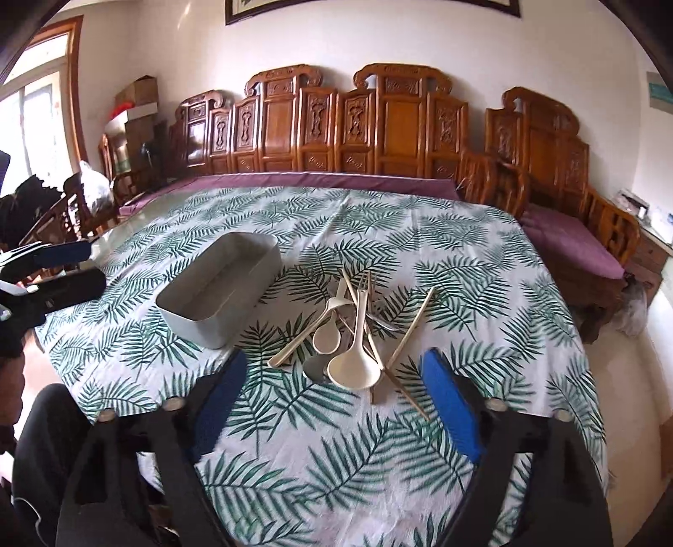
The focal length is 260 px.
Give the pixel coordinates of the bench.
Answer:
(571,242)

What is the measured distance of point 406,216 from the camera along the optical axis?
594mm

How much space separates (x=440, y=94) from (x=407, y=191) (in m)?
0.62

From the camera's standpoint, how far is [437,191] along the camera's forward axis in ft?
3.45

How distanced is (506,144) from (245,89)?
1.57m

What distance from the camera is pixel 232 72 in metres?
1.19

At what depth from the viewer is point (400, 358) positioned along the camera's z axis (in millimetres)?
294

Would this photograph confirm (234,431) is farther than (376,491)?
Yes

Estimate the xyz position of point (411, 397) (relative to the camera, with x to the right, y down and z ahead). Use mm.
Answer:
(81, 121, 250)

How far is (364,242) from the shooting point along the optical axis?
50.2 centimetres

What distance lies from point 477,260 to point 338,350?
1.077 ft

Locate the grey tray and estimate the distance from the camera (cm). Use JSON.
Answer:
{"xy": [219, 290], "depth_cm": 40.0}

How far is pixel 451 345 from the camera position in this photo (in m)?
0.30

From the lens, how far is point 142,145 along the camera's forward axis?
1282 millimetres

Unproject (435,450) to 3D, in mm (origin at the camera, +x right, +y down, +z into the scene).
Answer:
(99, 162, 202)

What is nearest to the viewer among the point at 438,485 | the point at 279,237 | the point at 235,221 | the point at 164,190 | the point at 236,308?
the point at 438,485

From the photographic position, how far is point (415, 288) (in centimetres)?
39.1

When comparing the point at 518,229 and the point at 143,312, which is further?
the point at 518,229

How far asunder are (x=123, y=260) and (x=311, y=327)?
1.852 feet
